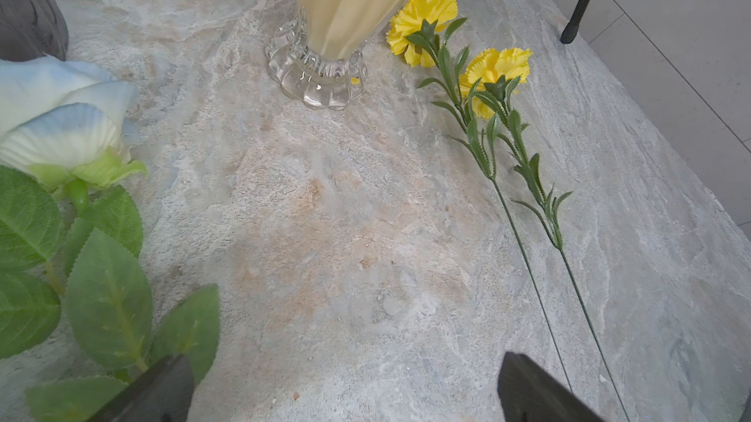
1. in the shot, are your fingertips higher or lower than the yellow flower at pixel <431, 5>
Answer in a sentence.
The fingertips are lower in the shot.
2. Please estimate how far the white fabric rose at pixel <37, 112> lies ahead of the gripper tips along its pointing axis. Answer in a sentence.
Along the gripper's pointing direction, the white fabric rose at pixel <37, 112> lies ahead of the fingertips by 3.3 inches.
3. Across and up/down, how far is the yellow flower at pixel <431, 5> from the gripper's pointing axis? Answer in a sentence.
The gripper should go 3.1 inches to the right and 3.1 inches up.
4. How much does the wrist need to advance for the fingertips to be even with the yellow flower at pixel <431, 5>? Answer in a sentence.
The forward offset of the yellow flower at pixel <431, 5> from the gripper's fingertips along the gripper's pointing direction is 11.2 inches.
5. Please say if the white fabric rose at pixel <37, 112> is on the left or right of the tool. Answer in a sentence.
The lateral correction needed for the white fabric rose at pixel <37, 112> is to the left.
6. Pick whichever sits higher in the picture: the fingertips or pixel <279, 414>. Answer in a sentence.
In the picture, the fingertips appear higher than pixel <279, 414>.
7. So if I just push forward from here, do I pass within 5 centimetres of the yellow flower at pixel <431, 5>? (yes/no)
no
